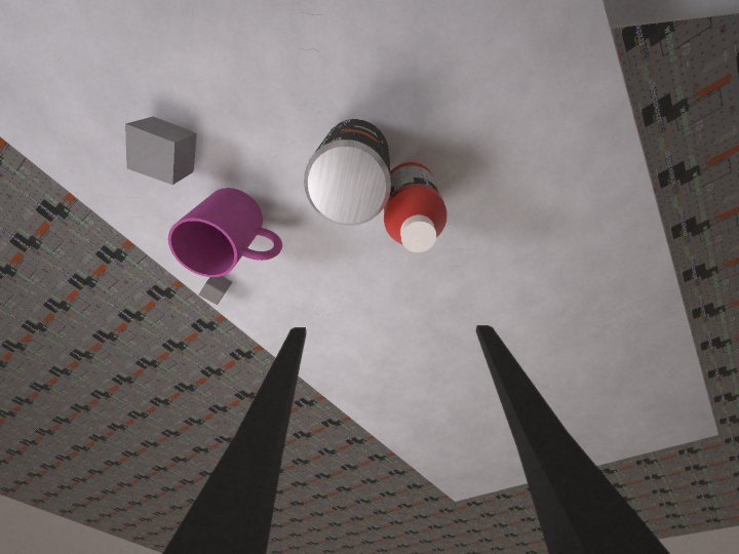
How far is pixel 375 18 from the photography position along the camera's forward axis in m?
0.299

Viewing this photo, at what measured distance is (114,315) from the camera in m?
1.692

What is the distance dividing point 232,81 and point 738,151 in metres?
1.662

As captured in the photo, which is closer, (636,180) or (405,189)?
(405,189)

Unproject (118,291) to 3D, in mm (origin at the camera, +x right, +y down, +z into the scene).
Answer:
(-1228, 73, 1602)

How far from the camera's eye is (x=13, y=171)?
128.1 cm

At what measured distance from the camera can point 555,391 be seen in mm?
581

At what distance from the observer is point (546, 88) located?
1.064 ft

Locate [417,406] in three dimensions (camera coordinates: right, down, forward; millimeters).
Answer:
(91, 246, 621)

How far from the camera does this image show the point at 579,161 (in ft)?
1.187

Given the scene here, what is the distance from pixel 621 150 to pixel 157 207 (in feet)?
1.784

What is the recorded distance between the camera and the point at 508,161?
14.35 inches

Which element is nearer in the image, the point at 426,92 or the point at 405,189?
the point at 405,189

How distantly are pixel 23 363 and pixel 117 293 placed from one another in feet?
3.195

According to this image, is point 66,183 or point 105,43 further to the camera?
point 66,183

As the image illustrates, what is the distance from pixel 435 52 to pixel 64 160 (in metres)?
0.432

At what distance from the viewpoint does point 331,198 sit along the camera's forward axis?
0.281 m
